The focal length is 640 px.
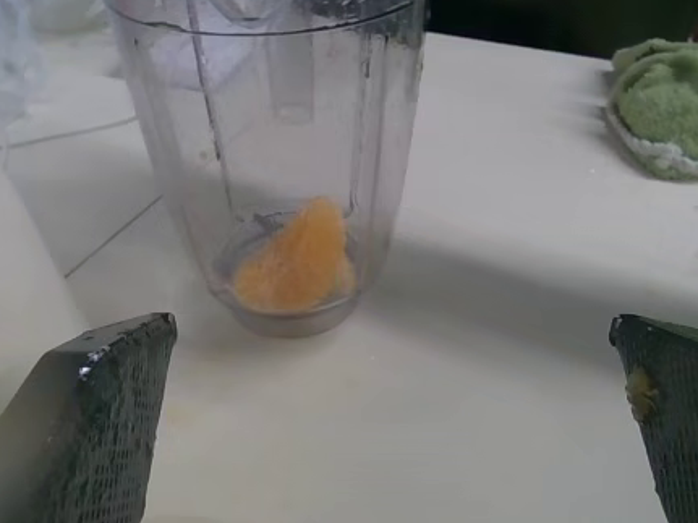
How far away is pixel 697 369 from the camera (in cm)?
7.9

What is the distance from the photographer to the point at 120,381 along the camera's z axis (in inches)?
3.00

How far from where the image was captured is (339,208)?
271 mm

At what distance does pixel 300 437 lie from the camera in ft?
0.890

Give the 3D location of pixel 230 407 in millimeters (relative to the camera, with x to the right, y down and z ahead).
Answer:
(-54, 67, 283)

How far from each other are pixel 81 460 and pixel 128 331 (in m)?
0.023

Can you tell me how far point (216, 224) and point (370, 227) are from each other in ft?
0.240

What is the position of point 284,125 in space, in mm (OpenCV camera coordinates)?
(-23, -48, 227)

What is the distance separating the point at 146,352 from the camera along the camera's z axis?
0.288ft

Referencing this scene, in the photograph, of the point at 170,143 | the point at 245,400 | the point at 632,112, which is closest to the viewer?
the point at 170,143

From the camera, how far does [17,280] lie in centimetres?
21.2

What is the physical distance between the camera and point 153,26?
0.685 feet

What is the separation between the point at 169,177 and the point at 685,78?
1.256ft

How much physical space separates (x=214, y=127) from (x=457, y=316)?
0.548 ft

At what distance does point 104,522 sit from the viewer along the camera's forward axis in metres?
0.067

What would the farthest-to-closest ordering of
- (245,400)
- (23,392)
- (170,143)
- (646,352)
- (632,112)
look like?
(632,112) → (245,400) → (170,143) → (646,352) → (23,392)

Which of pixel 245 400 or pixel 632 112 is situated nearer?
pixel 245 400

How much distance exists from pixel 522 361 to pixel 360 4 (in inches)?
7.26

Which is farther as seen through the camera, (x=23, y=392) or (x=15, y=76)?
(x=15, y=76)

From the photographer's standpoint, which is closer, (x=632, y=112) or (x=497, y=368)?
(x=497, y=368)

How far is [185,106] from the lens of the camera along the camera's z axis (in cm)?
22.3

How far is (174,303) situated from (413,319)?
0.127 m

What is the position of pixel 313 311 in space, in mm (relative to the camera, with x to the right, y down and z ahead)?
(-17, 24, 302)
